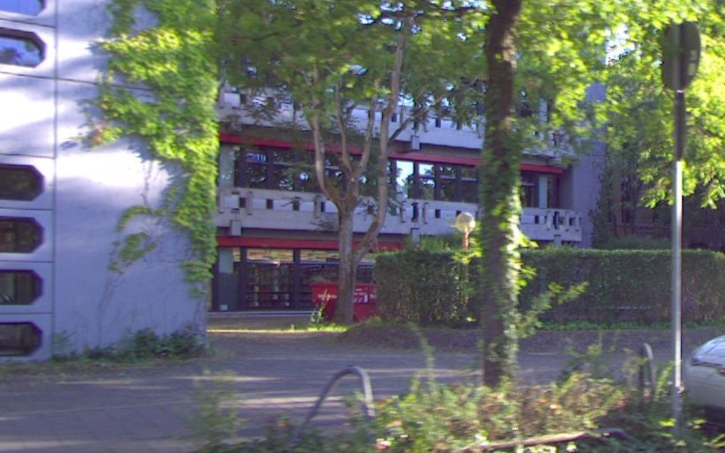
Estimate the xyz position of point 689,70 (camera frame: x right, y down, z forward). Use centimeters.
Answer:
(295, -137, 757)

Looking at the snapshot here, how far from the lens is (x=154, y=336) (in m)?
14.7

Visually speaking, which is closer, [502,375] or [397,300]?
[502,375]

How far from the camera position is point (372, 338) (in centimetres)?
2018

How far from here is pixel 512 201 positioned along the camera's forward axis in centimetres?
753

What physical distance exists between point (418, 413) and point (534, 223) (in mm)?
38569

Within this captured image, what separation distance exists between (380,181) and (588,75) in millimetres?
19980

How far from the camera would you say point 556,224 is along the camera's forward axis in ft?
147

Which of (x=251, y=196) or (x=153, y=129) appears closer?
(x=153, y=129)

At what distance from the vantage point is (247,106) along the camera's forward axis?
38426 mm

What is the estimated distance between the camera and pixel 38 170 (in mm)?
14209

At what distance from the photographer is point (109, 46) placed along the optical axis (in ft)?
48.3

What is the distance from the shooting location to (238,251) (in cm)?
3890

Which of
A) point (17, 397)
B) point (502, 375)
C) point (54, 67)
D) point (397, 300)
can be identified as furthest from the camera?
point (397, 300)

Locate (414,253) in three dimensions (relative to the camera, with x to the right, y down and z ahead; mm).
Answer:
(1282, 606, 20664)

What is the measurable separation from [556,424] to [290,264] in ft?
110

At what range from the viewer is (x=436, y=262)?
20.2m

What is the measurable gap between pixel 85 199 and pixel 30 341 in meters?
3.15

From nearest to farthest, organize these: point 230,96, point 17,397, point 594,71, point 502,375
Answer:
point 502,375, point 594,71, point 17,397, point 230,96

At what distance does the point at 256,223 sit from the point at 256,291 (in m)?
6.96

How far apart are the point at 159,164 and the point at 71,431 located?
21.9 ft

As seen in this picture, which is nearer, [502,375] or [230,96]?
[502,375]

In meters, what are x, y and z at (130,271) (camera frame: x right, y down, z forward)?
(-3.59, 0.72, 14.65)
